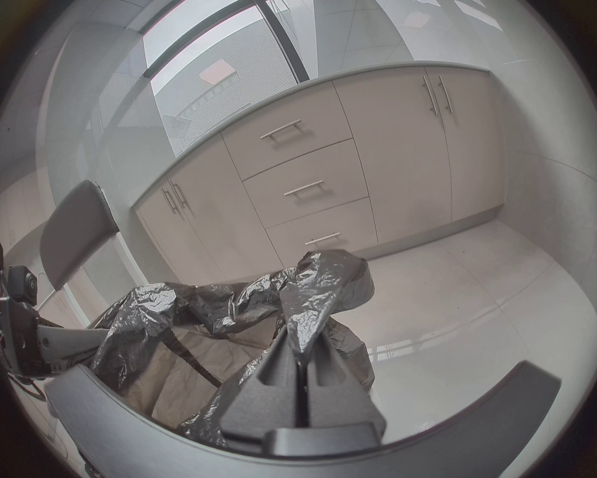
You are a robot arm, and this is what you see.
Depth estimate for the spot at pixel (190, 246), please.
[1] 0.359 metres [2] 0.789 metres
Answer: 2
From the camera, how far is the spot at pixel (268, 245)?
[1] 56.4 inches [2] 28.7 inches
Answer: 2
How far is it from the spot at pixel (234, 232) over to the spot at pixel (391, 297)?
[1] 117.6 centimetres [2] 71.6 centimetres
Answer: 2
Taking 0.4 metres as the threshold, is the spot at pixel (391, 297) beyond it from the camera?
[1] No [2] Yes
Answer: 2
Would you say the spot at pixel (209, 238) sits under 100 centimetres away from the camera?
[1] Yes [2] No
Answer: 1
